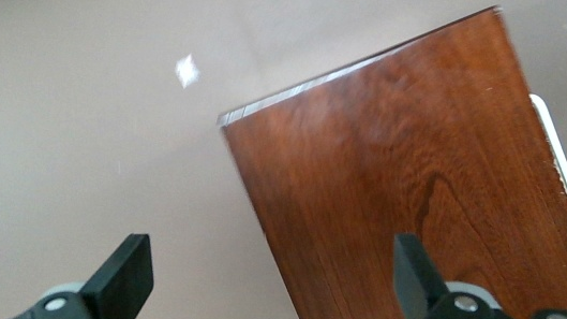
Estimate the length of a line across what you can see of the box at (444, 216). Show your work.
Physical span ≈ 25.2 cm
Edge pixels: (283, 280), (557, 173)
Span in pixels = √((557 - 283)² + (280 - 173)²) = 294 px
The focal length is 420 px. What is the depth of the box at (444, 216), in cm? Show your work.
Distance from the camera = focal length × physical span / span in pixels = 420 × 25.2 / 294 = 36.0 cm
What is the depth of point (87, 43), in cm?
57.6
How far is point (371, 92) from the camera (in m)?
0.353
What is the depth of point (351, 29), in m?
0.557
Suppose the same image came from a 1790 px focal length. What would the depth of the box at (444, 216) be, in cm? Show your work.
Distance from the camera = focal length × physical span / span in pixels = 1790 × 25.2 / 294 = 153.4 cm
